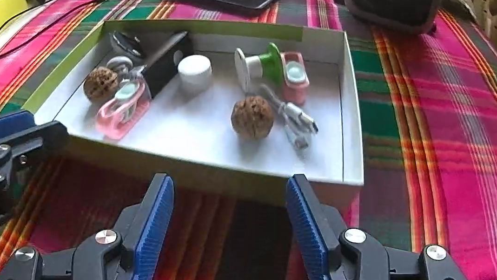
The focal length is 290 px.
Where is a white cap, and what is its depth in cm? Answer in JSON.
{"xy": [194, 68], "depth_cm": 22.5}
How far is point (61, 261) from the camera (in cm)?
6.7
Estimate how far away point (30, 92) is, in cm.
26.1
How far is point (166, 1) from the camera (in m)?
0.37
